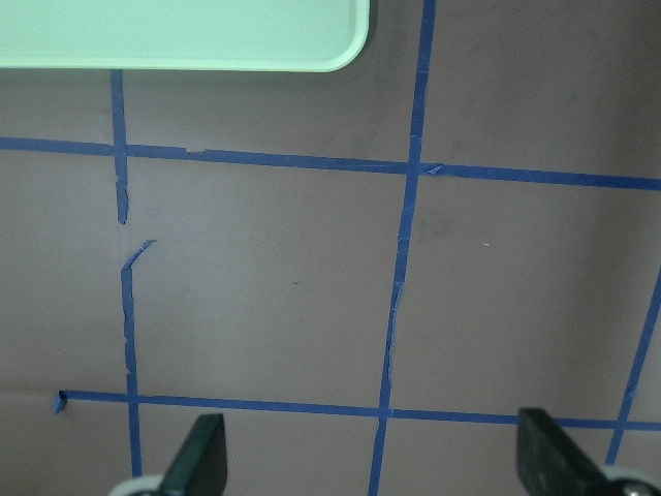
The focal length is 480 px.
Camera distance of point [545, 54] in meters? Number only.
0.374
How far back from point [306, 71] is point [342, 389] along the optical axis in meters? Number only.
0.082
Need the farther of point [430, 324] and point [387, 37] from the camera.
point [430, 324]
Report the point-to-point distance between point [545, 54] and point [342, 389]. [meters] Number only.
0.337
